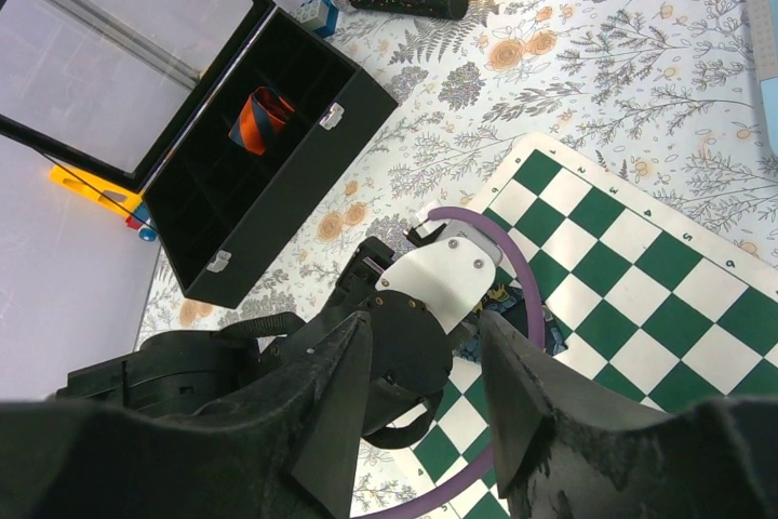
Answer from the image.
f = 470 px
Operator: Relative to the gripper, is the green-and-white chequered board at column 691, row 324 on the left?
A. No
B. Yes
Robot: A. No
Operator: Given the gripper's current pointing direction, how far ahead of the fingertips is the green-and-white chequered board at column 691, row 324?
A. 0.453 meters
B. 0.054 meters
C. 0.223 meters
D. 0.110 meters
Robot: D. 0.110 meters
